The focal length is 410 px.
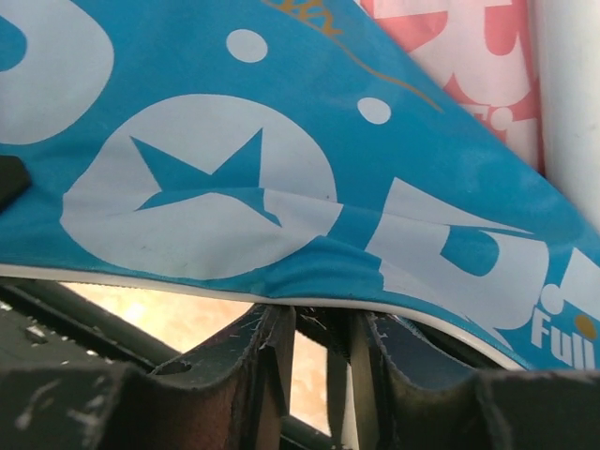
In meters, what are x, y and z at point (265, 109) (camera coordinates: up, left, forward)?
(0.048, 0.014, 0.171)

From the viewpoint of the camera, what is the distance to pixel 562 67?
18.9 centimetres

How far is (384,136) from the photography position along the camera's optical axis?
0.595 feet

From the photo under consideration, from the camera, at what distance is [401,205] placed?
17.1 cm

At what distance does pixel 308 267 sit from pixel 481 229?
92 millimetres

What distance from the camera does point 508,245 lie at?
0.571 feet

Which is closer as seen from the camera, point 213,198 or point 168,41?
point 213,198

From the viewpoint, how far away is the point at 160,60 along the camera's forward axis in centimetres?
16.5

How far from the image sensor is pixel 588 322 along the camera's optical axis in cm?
17.3

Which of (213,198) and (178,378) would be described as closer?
(178,378)

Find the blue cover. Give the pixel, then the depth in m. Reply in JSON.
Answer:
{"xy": [457, 178], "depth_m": 0.185}

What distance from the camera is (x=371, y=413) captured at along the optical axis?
8.4cm

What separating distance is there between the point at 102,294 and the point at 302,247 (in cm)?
24.8

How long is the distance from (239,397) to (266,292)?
59 millimetres

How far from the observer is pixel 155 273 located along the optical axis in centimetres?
12.1

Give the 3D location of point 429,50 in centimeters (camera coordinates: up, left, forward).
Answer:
(9.9, -7.4, 22.4)

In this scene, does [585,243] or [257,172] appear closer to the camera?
[257,172]

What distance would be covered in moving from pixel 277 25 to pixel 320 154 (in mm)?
68
